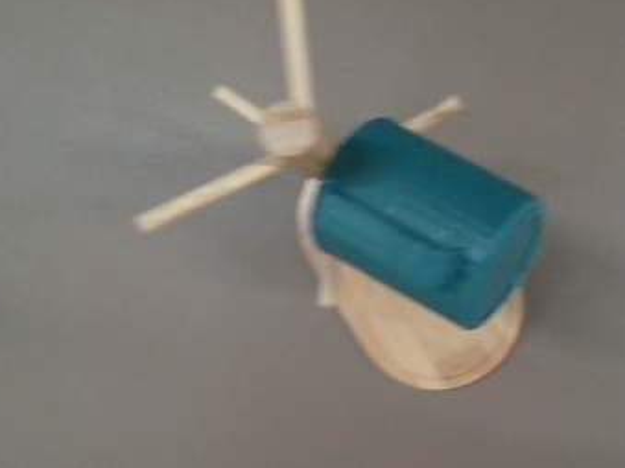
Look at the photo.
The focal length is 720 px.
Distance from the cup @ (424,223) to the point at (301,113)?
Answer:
approx. 7.4 centimetres
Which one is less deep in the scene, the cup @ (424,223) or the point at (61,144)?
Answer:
the cup @ (424,223)
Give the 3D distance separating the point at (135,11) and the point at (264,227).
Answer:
approx. 20.8 centimetres
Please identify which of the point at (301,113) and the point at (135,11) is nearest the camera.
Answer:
the point at (301,113)
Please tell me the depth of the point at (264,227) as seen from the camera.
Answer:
approx. 61.1 centimetres
